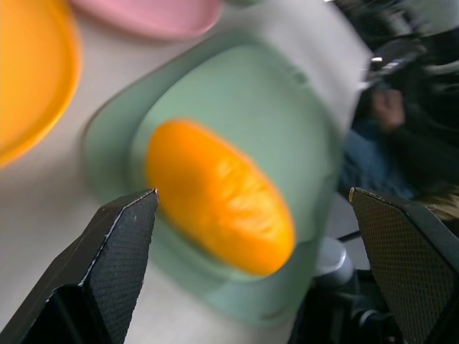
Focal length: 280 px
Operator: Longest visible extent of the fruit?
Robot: 98mm, roughly.
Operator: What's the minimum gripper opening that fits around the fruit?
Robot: Best guess: 57mm.
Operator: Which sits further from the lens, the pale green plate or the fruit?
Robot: The pale green plate, by depth.
